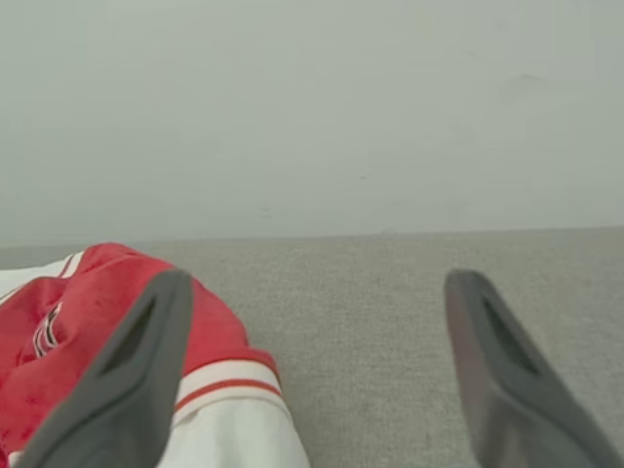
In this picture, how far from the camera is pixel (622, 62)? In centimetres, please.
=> 59.6 cm.
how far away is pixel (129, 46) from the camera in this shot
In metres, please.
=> 0.640 m.
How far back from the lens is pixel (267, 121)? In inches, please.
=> 25.9 in.
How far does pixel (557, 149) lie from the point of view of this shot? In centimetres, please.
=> 63.6 cm.
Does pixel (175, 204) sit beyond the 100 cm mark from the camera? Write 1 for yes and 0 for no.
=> 0
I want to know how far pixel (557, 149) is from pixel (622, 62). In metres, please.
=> 0.097 m.
